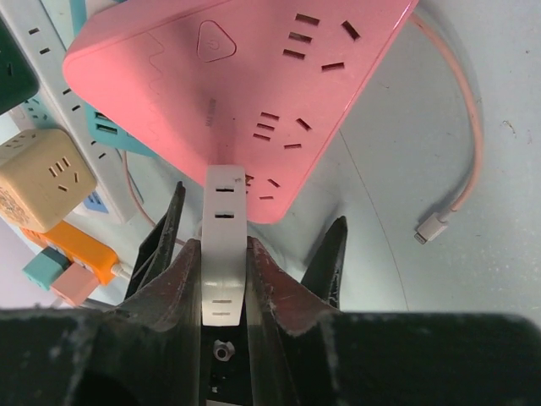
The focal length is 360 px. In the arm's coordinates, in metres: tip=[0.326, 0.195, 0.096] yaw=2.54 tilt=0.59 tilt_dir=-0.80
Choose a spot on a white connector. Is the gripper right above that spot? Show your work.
White connector: at (433, 226)
Going straight down, the gripper lands at: (278, 182)
Gap right in the image ≈ 0.073 m
Gap up in the image ≈ -0.021 m
Image right, in the arm's axes = (cos(yaw), sin(yaw)) = (cos(2.54), sin(2.54)) = (-0.824, 0.566)
Image up, in the arm's axes = (-sin(yaw), cos(yaw)) = (-0.566, -0.824)
Move = gap right × image right + gap up × image up = 0.073 × (-0.824, 0.566) + (-0.021) × (-0.566, -0.824) = (-0.048, 0.059) m
Goal = tip + move = (0.326, 0.195) + (-0.048, 0.059) = (0.278, 0.254) m
Distance to move = √((-0.048)² + 0.059²) = 0.076 m
Lined up (within 0.02 m)? 0.076 ≥ 0.02, so no
